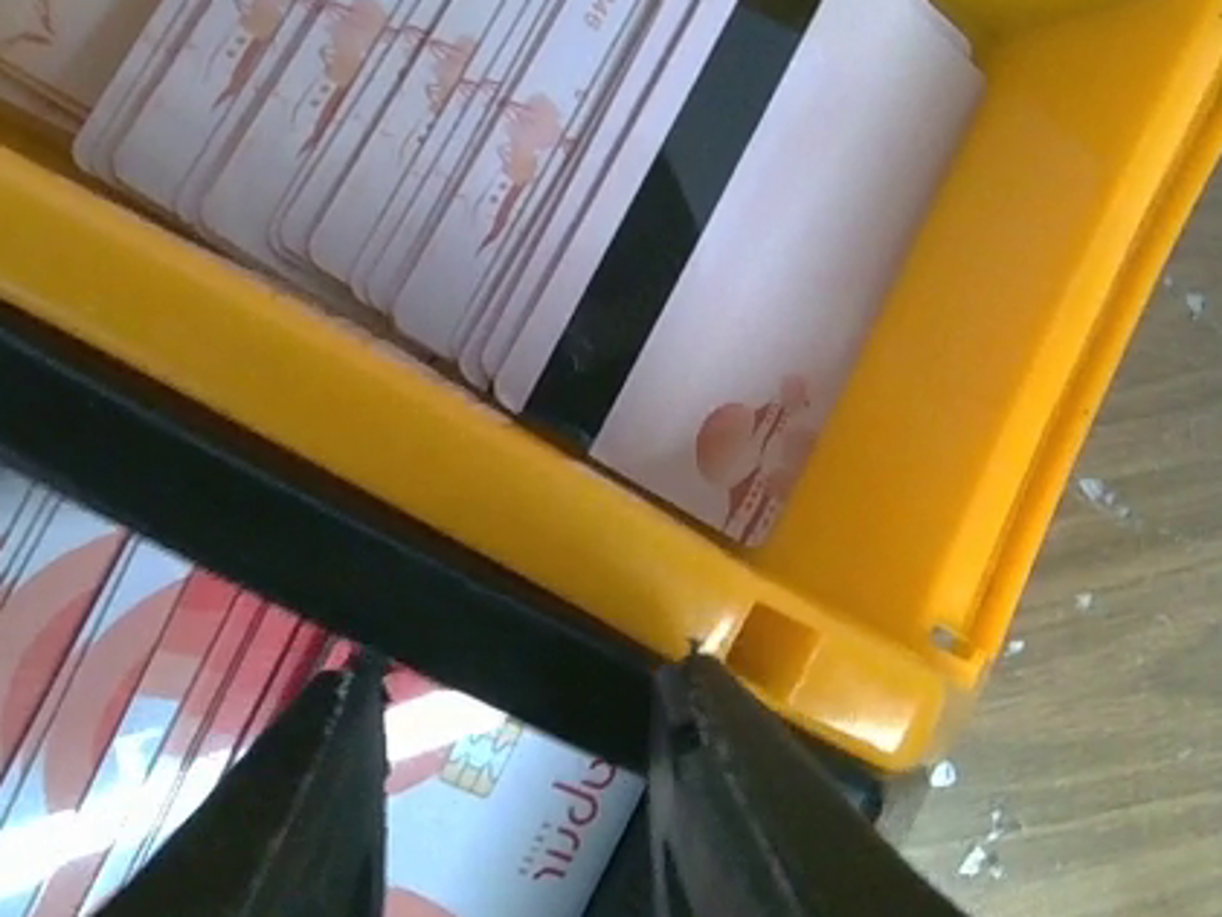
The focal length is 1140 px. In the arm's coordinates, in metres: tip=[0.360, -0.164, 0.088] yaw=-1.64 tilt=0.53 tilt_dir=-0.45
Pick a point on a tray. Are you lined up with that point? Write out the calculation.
Tray: at (1092, 349)
Spot straight below the gripper: (514, 735)
Gap right in the image ≈ 0.085 m
Gap up in the image ≈ 0.032 m
Image right, in the arm's axes = (cos(yaw), sin(yaw)) = (cos(-1.64), sin(-1.64)) = (-0.069, -0.998)
Image up, in the arm's axes = (-sin(yaw), cos(yaw)) = (0.998, -0.069)
Move = gap right × image right + gap up × image up = 0.085 × (-0.069, -0.998) + 0.032 × (0.998, -0.069) = (0.026, -0.087) m
Target = tip + move = (0.360, -0.164) + (0.026, -0.087) = (0.386, -0.251) m
Length of the move = √(0.026² + (-0.087)²) = 0.091 m
Lined up (within 0.02 m)? 0.091 ≥ 0.02, so no
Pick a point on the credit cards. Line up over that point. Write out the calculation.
Credit cards: at (541, 175)
Spot straight below the gripper: (514, 735)
Gap right in the image ≈ 0.017 m
Gap up in the image ≈ 0.057 m
Image right, in the arm's axes = (cos(yaw), sin(yaw)) = (cos(-1.64), sin(-1.64)) = (-0.069, -0.998)
Image up, in the arm's axes = (-sin(yaw), cos(yaw)) = (0.998, -0.069)
Move = gap right × image right + gap up × image up = 0.017 × (-0.069, -0.998) + 0.057 × (0.998, -0.069) = (0.056, -0.021) m
Target = tip + move = (0.360, -0.164) + (0.056, -0.021) = (0.416, -0.185) m
Length of the move = √(0.056² + (-0.021)²) = 0.060 m
Already lined up (within 0.02 m)? 0.060 ≥ 0.02, so no
